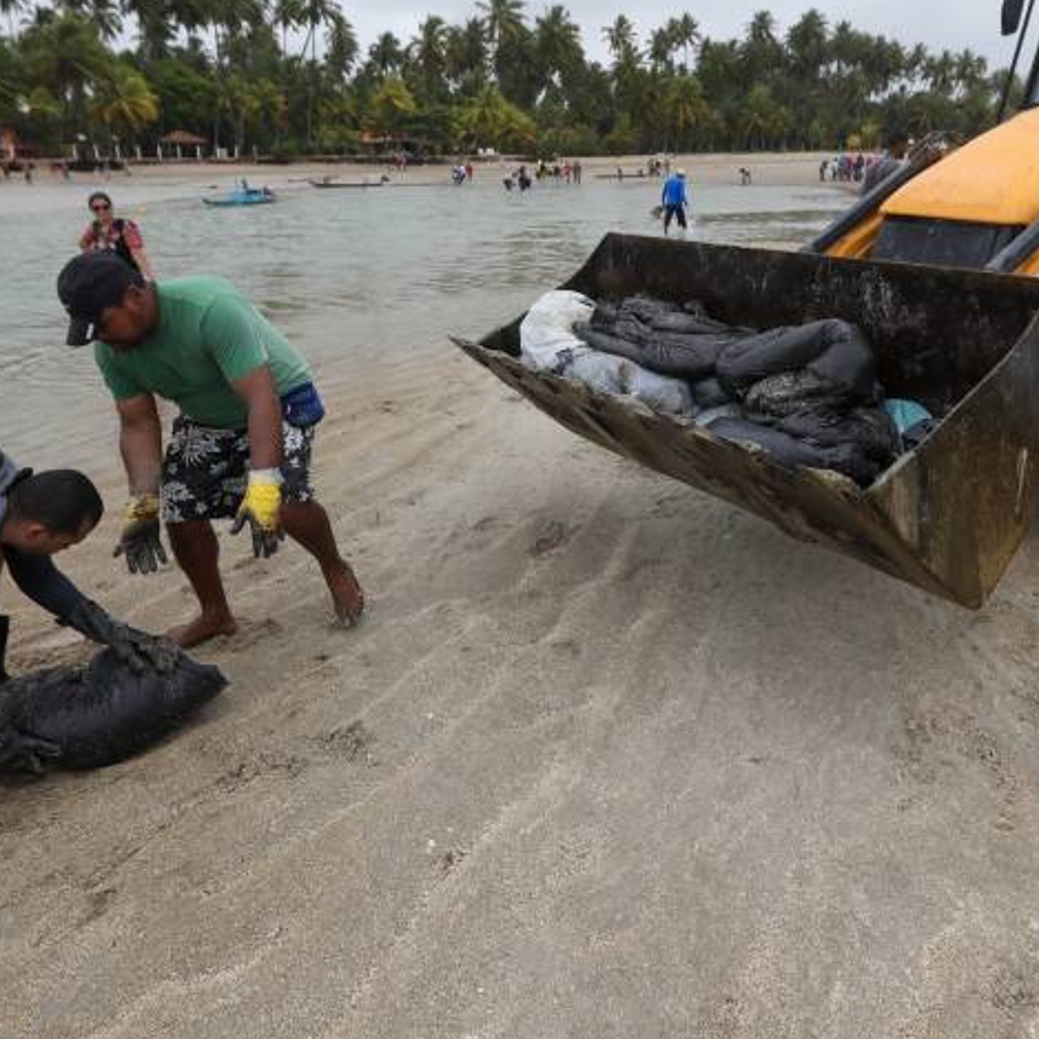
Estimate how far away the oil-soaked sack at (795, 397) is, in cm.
327.9
